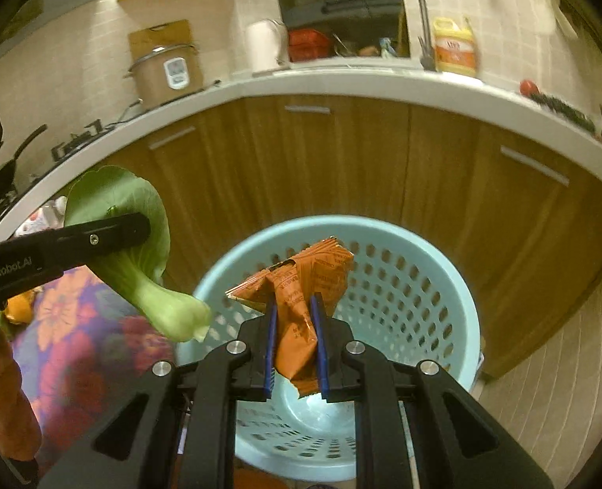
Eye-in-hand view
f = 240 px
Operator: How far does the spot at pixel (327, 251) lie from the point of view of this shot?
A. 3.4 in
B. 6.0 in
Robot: B
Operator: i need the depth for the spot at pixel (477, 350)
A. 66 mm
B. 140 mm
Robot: B
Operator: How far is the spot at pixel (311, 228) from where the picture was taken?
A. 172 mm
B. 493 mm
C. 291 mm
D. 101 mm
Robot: C
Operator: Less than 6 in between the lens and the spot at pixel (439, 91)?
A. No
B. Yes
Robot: A
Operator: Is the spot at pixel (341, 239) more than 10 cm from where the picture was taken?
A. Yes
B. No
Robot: A
